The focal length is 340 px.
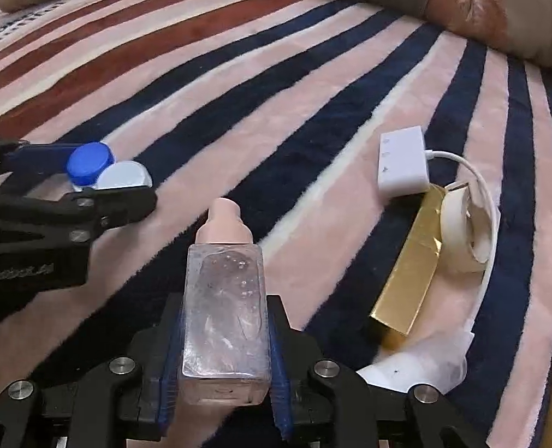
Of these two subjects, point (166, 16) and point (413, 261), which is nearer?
point (413, 261)

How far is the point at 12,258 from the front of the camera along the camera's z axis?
80 mm

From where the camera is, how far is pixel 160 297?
5.37 inches

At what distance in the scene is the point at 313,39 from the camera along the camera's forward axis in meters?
0.32

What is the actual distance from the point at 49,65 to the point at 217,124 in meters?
0.26

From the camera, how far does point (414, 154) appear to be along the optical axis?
0.17 metres

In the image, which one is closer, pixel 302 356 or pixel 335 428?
pixel 335 428

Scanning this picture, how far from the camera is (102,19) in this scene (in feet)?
1.24

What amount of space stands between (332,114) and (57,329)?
21.1 centimetres

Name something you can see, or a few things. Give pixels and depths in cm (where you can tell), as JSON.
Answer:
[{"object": "gold box", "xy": [411, 273], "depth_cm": 13.5}, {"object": "tape roll", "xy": [466, 237], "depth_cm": 13.5}, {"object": "white tissue", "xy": [422, 365]}, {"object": "pink cap", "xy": [225, 226], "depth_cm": 13.1}]

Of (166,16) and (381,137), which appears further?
(166,16)

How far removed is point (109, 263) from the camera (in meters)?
0.14

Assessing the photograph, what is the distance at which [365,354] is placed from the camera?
126 millimetres

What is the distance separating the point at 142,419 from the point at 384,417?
0.06 meters

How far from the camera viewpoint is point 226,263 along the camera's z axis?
0.368ft

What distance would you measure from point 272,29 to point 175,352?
0.36 m

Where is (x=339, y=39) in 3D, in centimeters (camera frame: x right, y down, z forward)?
(7.7, -20.2, 32.8)

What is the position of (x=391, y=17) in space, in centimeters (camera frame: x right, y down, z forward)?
(18.3, -29.6, 40.6)
